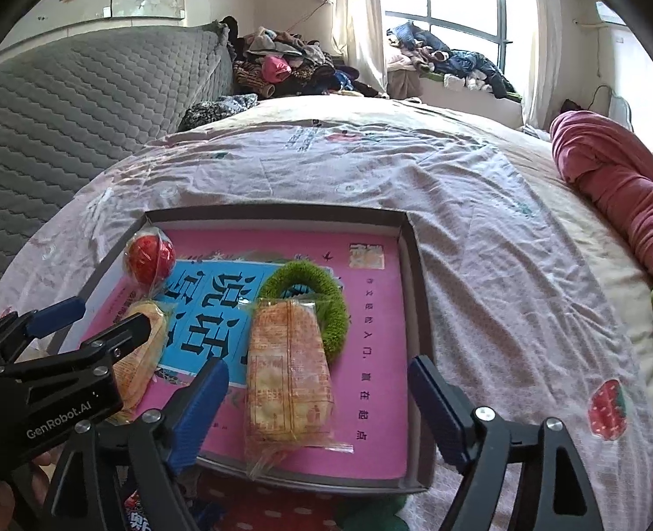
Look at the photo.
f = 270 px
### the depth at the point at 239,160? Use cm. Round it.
Roughly 42 cm.

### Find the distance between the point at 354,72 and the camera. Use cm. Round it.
The depth is 161 cm.

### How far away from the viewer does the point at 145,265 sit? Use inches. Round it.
Somewhere near 7 in.

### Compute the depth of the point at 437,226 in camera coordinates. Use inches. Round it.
Around 11 in.

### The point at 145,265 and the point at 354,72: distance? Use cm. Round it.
Somewhere around 205 cm.

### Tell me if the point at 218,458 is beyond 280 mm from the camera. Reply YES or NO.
NO

